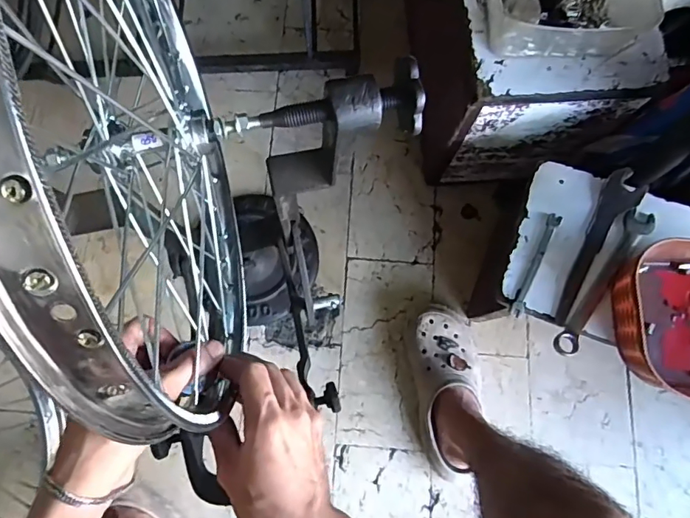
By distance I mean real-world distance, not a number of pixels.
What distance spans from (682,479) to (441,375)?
0.409 meters

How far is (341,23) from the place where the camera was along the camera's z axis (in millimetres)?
918

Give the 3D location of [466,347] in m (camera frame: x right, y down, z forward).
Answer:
(0.186, 0.135, 0.753)

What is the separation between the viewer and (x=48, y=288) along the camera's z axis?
0.614 ft

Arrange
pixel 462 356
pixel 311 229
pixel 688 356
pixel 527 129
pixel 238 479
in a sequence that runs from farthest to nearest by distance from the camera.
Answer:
1. pixel 311 229
2. pixel 462 356
3. pixel 527 129
4. pixel 688 356
5. pixel 238 479

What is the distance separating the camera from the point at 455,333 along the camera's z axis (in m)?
0.753

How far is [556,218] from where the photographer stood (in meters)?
0.589

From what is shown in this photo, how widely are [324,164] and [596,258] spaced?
0.351 metres

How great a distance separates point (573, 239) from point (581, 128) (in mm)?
176

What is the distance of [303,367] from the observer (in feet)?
1.750

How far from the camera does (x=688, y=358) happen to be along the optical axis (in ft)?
1.844

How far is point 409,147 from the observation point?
0.865 meters

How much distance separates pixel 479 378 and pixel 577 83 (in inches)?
17.28

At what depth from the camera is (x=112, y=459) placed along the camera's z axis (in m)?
0.294

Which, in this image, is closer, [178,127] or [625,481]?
[178,127]

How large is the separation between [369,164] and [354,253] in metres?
0.165

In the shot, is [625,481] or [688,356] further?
[625,481]

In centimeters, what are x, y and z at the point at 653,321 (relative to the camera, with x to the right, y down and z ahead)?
(35.3, 7.0, 57.0)

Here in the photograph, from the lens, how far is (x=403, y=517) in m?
0.748

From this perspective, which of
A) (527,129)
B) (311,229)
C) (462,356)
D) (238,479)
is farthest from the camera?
(311,229)

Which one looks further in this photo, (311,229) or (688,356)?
(311,229)

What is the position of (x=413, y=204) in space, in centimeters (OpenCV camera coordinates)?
(12.0, -9.7, 84.7)

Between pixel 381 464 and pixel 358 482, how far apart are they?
4.6cm
